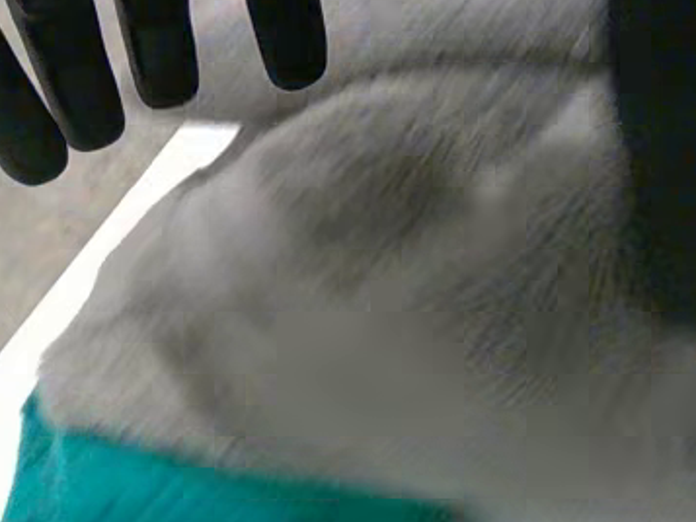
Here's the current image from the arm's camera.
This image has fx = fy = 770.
The surface at <71, 217> appears at a camera distance of 56.7 centimeters.
Between the surface at <34, 201> and the surface at <6, 14>, the distance is 13.2 centimeters.
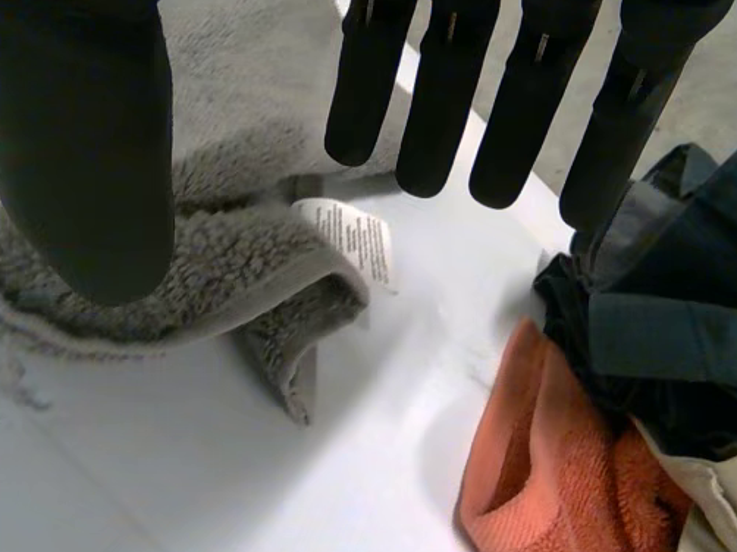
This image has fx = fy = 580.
The white label at <356, 238> appears at a camera distance of 22.9 centimeters.
Between the orange cloth at <554, 511> and the white label at <356, 238>, the distance is 12.0 centimeters.
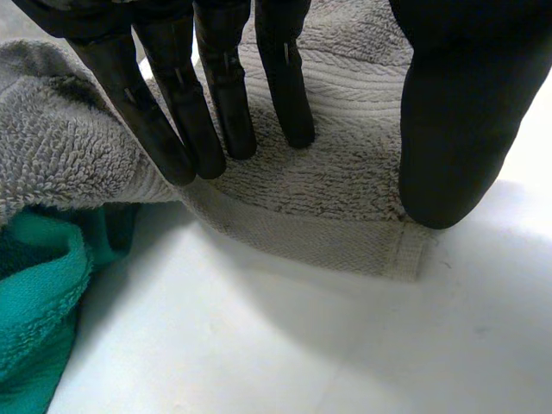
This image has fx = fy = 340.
The surface at <59, 341> appears at a camera distance of 14.1 centimeters.
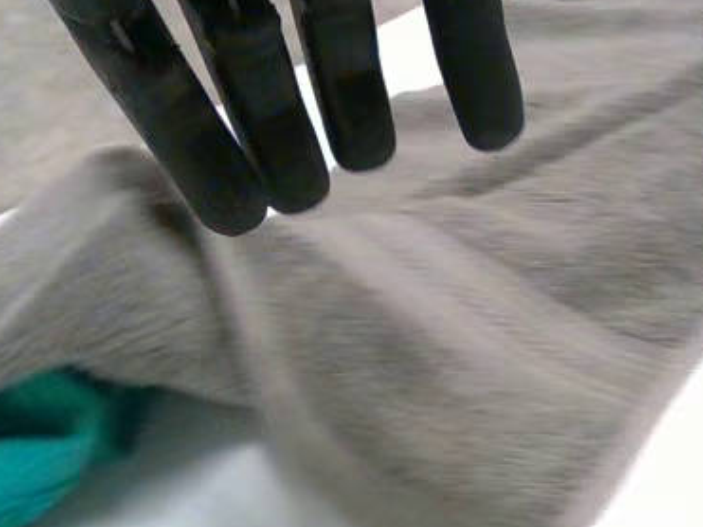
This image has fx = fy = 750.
The surface at <99, 171> appears at a camera distance of 22.7 centimeters.
